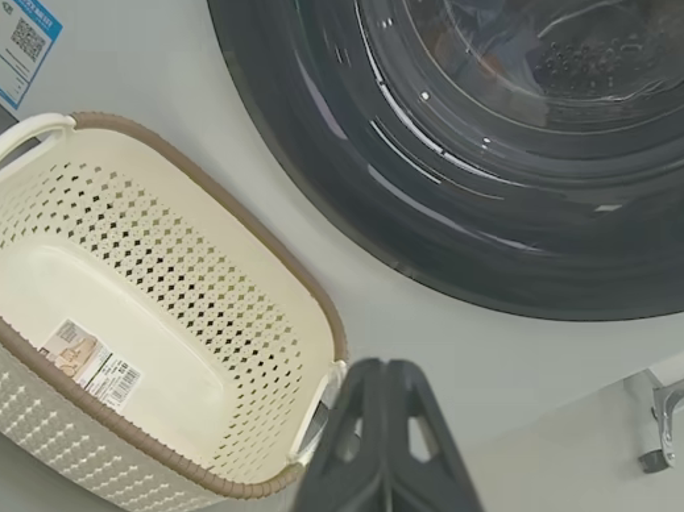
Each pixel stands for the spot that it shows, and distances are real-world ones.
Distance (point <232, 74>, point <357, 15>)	3.8 inches
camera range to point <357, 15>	18.0 inches
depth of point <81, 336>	21.2 inches
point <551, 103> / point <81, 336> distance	16.2 inches
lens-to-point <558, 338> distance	21.0 inches
